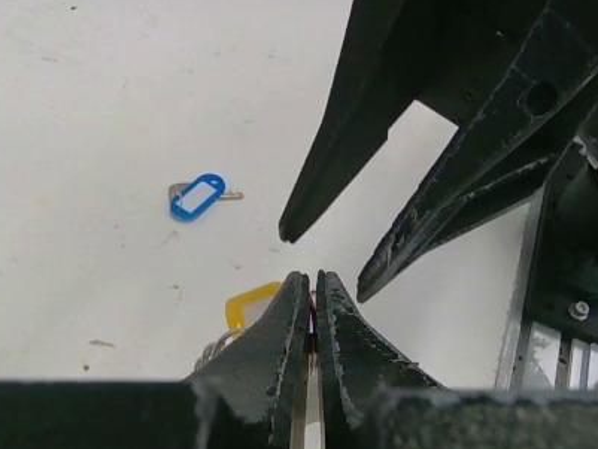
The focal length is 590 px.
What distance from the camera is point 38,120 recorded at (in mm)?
448

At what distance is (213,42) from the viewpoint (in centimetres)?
53.5

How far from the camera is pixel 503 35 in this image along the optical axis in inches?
6.93

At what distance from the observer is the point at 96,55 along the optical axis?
50.0 cm

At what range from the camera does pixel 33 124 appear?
1.459 ft

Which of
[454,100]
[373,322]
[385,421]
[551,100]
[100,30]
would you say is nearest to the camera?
[385,421]

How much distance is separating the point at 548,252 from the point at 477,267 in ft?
0.184

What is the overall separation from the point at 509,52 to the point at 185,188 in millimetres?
292

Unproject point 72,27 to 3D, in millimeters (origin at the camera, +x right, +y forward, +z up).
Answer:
(-200, 517, 174)

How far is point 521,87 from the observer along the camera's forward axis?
0.501 feet

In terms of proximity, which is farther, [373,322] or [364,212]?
[364,212]

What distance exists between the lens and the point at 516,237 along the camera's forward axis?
1.479 ft

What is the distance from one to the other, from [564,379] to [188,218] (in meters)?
0.281

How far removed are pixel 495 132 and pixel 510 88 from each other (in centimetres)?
1.2

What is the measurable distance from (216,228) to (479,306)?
19.2 cm

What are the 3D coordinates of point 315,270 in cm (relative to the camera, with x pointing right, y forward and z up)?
(1.2, 40.6, -3.2)

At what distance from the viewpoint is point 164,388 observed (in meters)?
0.035

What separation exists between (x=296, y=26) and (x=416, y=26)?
0.416 meters

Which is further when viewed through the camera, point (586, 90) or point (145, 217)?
point (145, 217)

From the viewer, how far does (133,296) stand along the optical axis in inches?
14.73

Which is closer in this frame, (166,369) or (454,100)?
(454,100)

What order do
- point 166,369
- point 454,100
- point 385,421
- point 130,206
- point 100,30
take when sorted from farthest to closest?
point 100,30, point 130,206, point 166,369, point 454,100, point 385,421

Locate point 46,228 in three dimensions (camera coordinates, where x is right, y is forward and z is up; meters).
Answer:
(-0.168, 0.393, -0.003)
